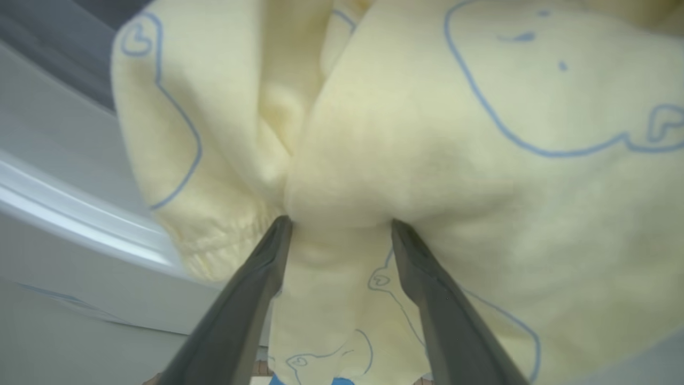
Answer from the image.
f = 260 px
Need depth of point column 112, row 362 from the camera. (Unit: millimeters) 305 mm
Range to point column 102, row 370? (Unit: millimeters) 298 mm
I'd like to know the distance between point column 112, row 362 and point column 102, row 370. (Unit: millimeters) 13 mm
